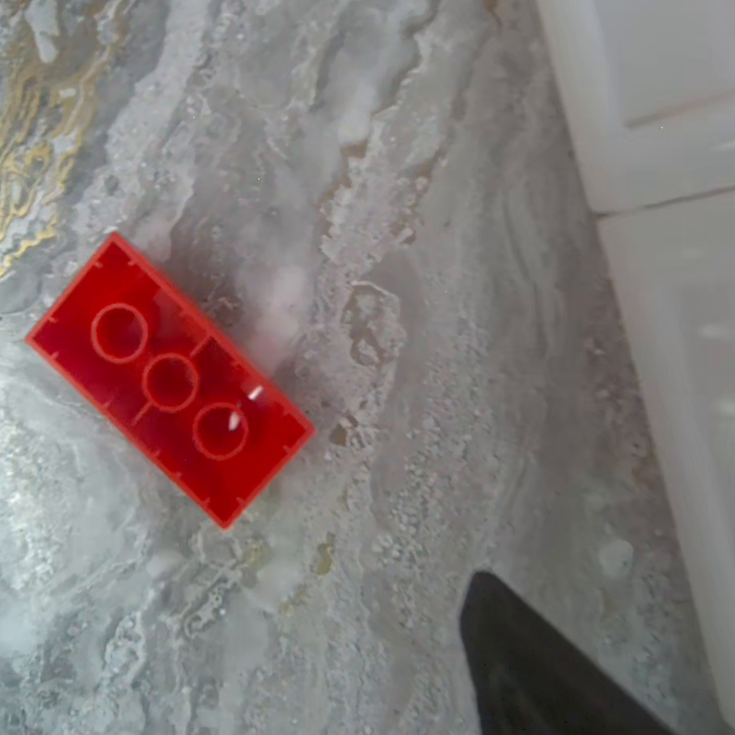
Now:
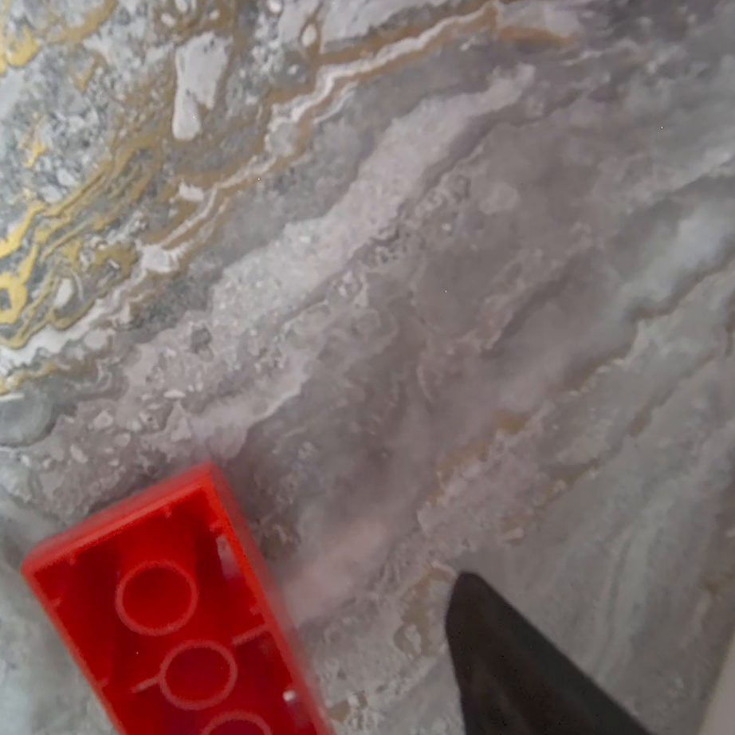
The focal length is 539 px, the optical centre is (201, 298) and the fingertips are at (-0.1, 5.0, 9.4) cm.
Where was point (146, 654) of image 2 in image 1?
[130, 380]
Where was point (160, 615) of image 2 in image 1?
[128, 346]
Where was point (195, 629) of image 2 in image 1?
[154, 348]
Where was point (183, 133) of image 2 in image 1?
[48, 58]
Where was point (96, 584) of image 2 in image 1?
[76, 336]
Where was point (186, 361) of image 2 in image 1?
[108, 203]
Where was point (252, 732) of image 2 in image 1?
[227, 416]
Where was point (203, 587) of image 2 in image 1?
[148, 317]
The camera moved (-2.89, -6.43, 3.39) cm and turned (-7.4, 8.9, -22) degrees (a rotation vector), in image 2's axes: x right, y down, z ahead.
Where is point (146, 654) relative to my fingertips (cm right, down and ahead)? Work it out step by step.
Same point in image 1: (130, 380)
Lens distortion: small
Corrected for the turn = (130, 380) rotated by (7.4, -8.9, 22) degrees = (32, 263)
Shift in y = 263 - 654 = -391 px
Pixels from centre = 263 - 298 = -35 px
Depth = (focal length × move down - pixels from centre × move ahead) / shift = (539 × (-6.43) - (-35) × 3.39) / (-391) = (-3465.77 - (-118.65)) / (-391) = -3347.12 / (-391) = 8.6 cm
Right of the camera ≈ -0.9 cm
Down from the camera ≈ 5.3 cm
Offset = (right, down, depth) - fingertips = (-0.9, 5.3, 8.6) - (-0.1, 5.0, 9.4) = (-0.8, 0.3, -0.8) cm
Is that point where the fingertips would close? yes
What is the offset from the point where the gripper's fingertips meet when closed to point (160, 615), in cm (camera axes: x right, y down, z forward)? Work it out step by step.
Same point in image 1: (128, 346)
Lens distortion: small
Corrected for the turn = (128, 346) rotated by (7.4, -8.9, 22) degrees = (42, 230)
Shift in y = 230 - 615 = -385 px
Pixels from centre = 230 - 298 = -68 px
Depth = (focal length × move down - pixels from centre × move ahead) / shift = (539 × (-6.43) - (-68) × 3.39) / (-385) = (-3465.77 - (-230.52)) / (-385) = -3235.25 / (-385) = 8.4 cm
Right of the camera ≈ -0.6 cm
Down from the camera ≈ 4.6 cm
Offset = (right, down, depth) - fingertips = (-0.6, 4.6, 8.4) - (-0.1, 5.0, 9.4) = (-0.5, -0.4, -1.0) cm
Is that point where the fingertips would close? yes
